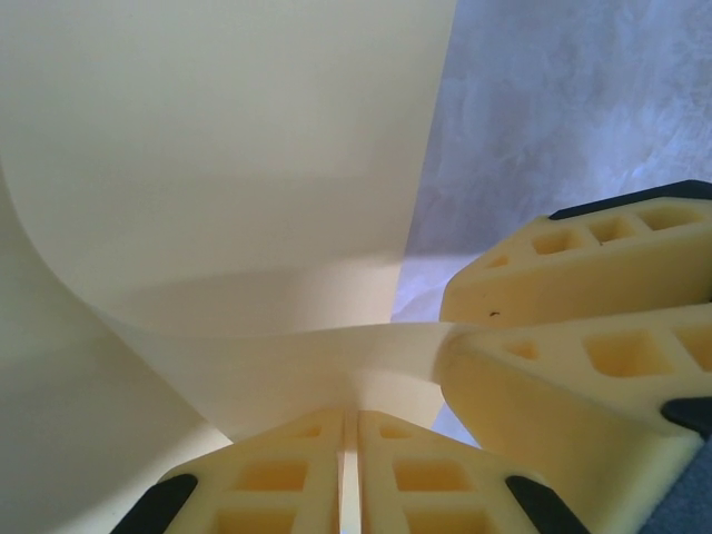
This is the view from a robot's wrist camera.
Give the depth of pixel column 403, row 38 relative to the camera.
4.2 inches
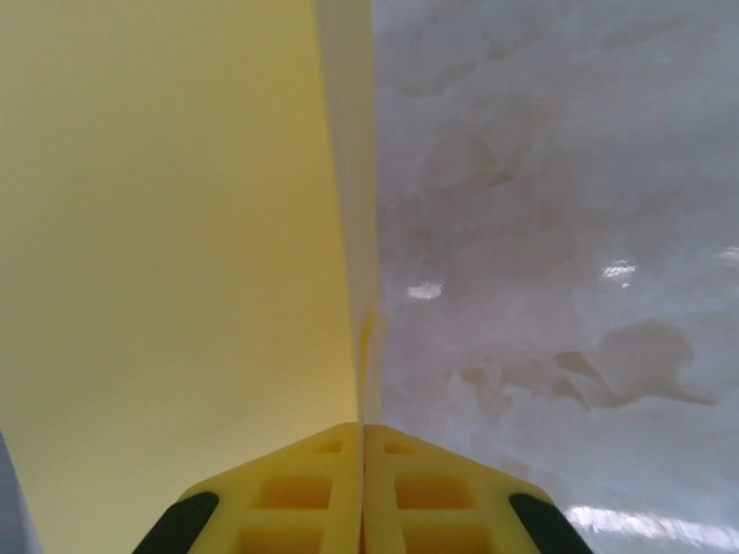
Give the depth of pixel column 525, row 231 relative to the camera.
6.4 inches
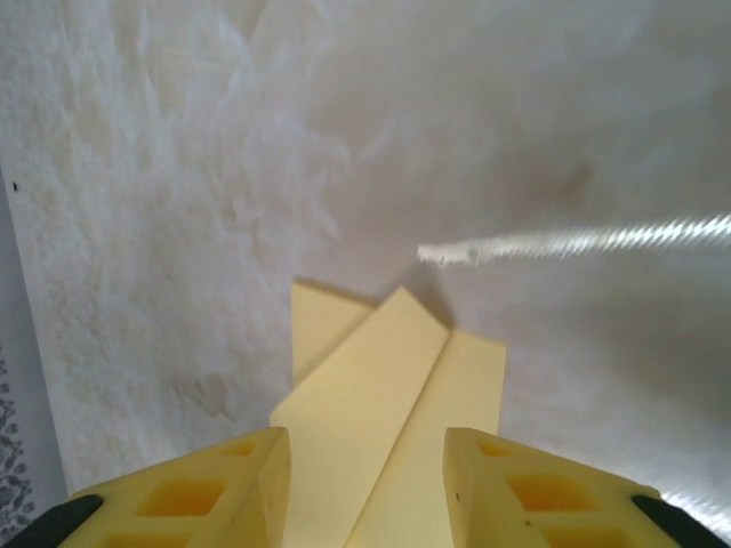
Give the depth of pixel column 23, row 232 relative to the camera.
20.9 inches
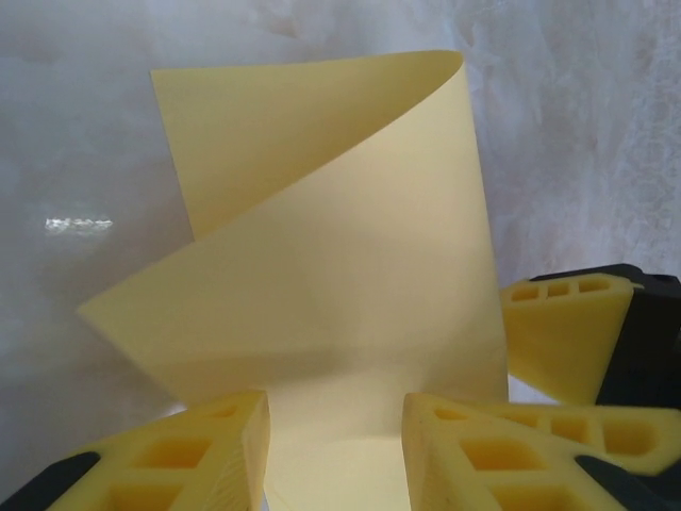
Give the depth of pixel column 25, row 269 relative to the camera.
3.0 inches
